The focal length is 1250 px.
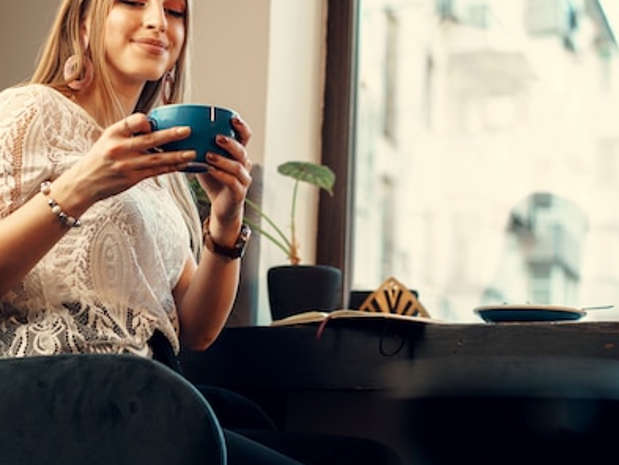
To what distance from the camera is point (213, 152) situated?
140 centimetres

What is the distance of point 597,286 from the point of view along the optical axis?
2617 millimetres

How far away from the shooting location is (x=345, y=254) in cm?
286

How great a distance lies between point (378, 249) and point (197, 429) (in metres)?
1.75

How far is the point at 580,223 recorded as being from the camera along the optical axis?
8.74 feet

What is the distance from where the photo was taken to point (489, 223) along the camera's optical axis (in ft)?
9.07

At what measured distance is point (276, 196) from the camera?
8.93ft

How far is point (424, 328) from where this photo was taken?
2139 mm

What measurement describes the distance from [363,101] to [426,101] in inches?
6.0

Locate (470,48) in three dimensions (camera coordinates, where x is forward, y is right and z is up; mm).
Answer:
(2826, 361, 415)

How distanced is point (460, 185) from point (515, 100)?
0.73 ft

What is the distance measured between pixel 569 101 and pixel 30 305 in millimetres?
1556

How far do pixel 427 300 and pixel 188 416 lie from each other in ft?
5.49

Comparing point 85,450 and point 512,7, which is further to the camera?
point 512,7

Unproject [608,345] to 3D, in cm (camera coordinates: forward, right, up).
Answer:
(197, 46, -18)

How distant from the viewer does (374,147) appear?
2.90 metres

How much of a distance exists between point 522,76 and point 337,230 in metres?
0.53

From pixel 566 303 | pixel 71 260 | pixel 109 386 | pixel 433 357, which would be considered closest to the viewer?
pixel 109 386

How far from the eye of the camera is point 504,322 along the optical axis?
2108mm

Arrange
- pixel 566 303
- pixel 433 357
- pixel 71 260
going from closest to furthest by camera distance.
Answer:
pixel 71 260 < pixel 433 357 < pixel 566 303

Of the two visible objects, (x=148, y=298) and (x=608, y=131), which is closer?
(x=148, y=298)

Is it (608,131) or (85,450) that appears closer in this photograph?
(85,450)

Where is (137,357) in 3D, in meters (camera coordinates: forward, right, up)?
(1.19, -0.16, -0.12)
